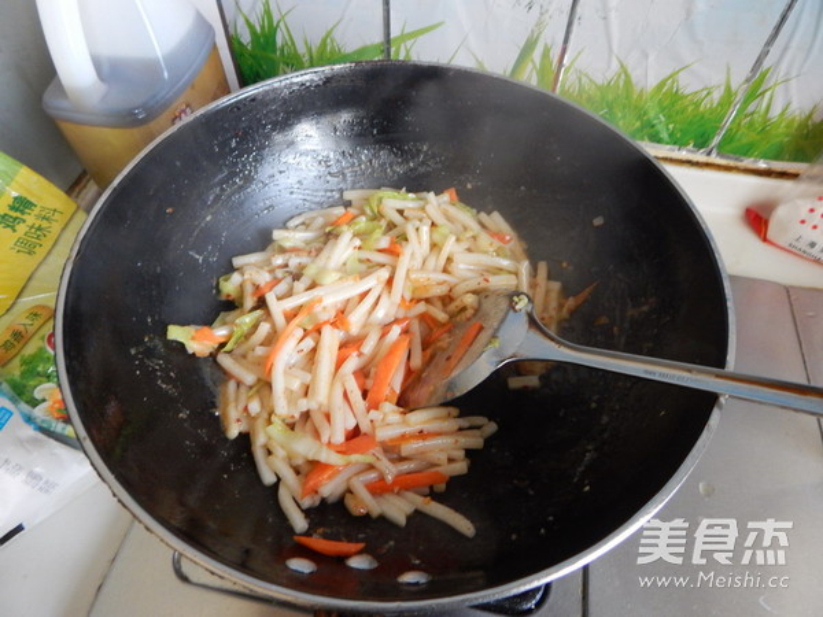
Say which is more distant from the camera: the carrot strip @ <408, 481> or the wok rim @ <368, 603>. I'd go with the carrot strip.
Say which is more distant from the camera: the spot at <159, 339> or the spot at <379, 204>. I'd go with the spot at <379, 204>.
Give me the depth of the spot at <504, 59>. The depth is 48.2 centimetres.
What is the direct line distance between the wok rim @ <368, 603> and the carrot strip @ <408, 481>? Best guess: 10.0 centimetres.
